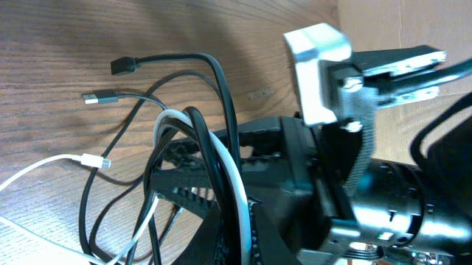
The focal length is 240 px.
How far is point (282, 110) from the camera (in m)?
0.536
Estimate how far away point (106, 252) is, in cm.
26.9
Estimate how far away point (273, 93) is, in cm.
51.6
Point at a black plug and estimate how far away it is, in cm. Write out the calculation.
Position in the image: (123, 65)
Edges: (111, 68), (135, 63)
Span in pixels = √((135 - 111)² + (68 - 63)²) = 25 px
Physical span ≈ 2.8 cm
Distance = focal length · physical span / span in pixels = 240 · 2.8 / 25 = 26.9 cm
